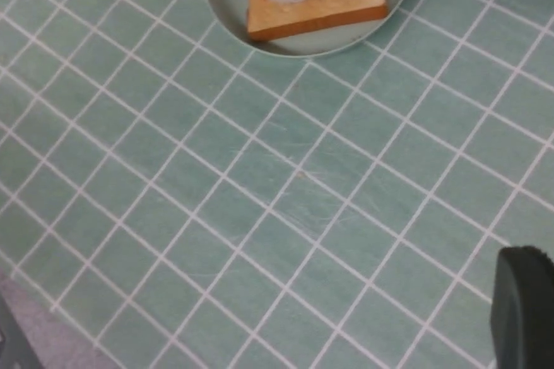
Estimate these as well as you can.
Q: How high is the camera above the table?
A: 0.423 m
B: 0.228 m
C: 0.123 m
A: A
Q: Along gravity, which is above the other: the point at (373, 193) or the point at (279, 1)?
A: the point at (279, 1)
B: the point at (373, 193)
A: A
